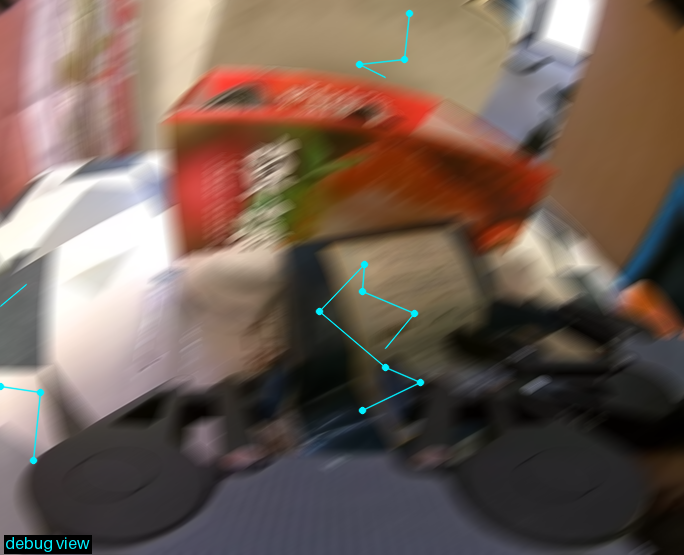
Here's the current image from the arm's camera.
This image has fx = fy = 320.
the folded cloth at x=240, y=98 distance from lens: 6.6 inches.
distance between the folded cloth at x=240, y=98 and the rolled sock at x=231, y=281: 4.6 inches.
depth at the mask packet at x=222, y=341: 7.0 inches.
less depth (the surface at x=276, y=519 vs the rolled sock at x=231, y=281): The surface at x=276, y=519.
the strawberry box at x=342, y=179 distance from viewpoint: 7.5 inches.
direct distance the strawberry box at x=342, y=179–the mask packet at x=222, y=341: 4.8 inches.
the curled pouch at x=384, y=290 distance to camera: 6.6 inches.
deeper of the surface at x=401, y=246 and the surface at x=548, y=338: The surface at x=548, y=338.
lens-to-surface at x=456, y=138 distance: 13.3 inches.
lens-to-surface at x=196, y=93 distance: 8.0 inches.
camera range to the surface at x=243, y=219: 7.6 inches.
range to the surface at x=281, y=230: 8.1 inches.
